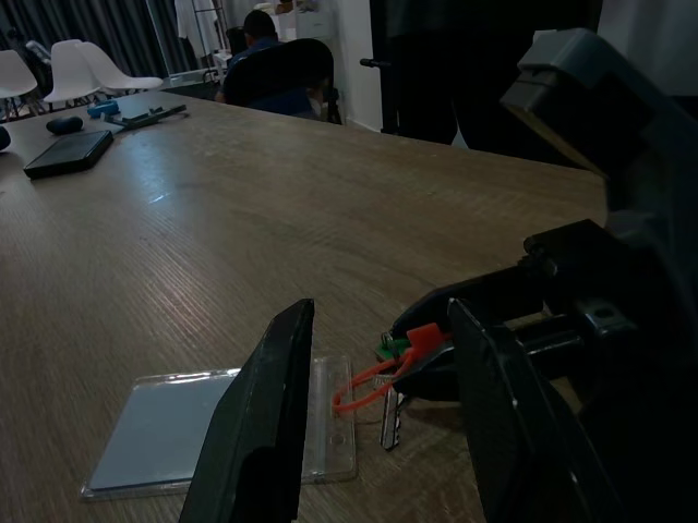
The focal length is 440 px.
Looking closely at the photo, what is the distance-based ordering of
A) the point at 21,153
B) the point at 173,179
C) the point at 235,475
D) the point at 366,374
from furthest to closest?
the point at 21,153
the point at 173,179
the point at 366,374
the point at 235,475

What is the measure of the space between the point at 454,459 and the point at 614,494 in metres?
0.117

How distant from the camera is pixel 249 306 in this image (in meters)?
0.273

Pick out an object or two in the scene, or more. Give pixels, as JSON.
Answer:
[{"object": "card holder", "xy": [185, 430]}]

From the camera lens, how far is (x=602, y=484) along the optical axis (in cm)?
6.4

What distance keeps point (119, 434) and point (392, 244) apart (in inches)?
8.07

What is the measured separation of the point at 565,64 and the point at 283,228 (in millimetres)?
264

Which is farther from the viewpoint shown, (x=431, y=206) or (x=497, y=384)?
(x=431, y=206)

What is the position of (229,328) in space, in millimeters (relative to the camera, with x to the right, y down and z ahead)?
(-68, 41, 256)

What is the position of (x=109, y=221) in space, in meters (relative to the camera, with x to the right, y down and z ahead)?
(-0.227, -0.034, 0.420)

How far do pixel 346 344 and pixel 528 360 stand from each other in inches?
6.24

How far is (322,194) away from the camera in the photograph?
42.1 centimetres

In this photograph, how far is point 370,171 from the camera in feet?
1.513

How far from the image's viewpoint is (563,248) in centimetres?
17.0

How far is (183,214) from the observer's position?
0.414 metres

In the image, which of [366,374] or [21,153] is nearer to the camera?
[366,374]

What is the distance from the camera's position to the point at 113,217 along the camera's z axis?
42.7 centimetres

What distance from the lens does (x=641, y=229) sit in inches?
6.03
